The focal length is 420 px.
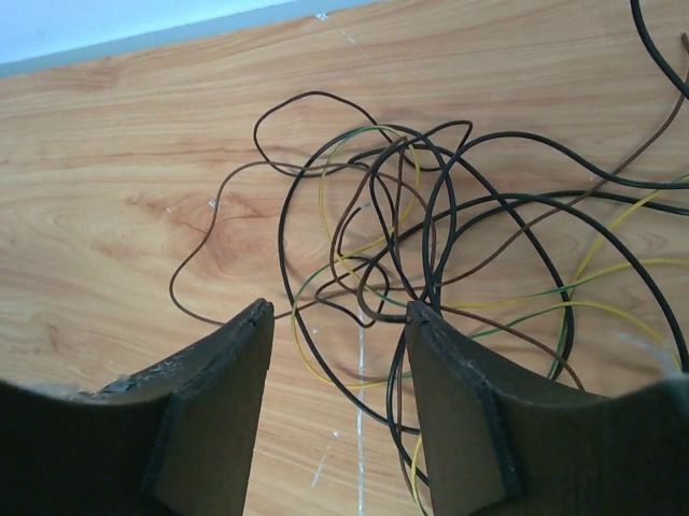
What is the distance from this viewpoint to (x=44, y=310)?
328mm

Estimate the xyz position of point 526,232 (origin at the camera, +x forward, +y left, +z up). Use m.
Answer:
(0.194, -0.086, 0.011)

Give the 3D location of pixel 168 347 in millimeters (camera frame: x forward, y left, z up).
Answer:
(268, 111, -60)

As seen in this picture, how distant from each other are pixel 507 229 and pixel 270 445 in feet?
0.547

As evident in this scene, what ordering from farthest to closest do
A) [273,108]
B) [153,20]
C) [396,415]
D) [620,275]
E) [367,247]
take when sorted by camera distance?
[153,20], [273,108], [367,247], [396,415], [620,275]

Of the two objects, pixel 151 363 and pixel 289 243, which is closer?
pixel 289 243

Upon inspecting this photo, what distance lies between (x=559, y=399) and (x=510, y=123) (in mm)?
176

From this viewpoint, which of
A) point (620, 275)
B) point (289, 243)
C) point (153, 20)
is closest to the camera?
point (620, 275)

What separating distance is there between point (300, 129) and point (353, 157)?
0.044m

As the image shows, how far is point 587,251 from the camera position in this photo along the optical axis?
182mm

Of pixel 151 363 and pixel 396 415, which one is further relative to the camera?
pixel 151 363

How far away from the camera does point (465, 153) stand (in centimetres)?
21.4

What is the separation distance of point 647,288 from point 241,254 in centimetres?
20.8

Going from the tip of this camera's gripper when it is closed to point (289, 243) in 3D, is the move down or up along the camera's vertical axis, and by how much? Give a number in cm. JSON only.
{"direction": "up", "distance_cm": 2.6}

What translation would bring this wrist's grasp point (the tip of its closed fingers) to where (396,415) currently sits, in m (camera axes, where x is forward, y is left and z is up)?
(0.053, -0.033, -0.058)

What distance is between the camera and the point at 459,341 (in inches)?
4.09

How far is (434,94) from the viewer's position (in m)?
0.227

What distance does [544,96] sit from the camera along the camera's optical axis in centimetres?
20.3

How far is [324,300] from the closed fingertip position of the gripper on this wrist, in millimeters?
81

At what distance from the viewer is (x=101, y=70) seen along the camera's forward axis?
361mm

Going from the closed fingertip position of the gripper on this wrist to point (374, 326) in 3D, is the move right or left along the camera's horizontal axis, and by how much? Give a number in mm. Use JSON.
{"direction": "right", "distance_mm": 23}

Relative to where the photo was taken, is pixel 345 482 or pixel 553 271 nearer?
pixel 553 271

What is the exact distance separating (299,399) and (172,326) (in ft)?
0.340

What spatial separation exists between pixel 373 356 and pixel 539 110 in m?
0.147

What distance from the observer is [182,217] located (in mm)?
286

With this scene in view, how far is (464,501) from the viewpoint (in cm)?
7.9

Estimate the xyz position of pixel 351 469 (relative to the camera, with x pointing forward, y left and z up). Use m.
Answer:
(0.205, -0.005, -0.106)
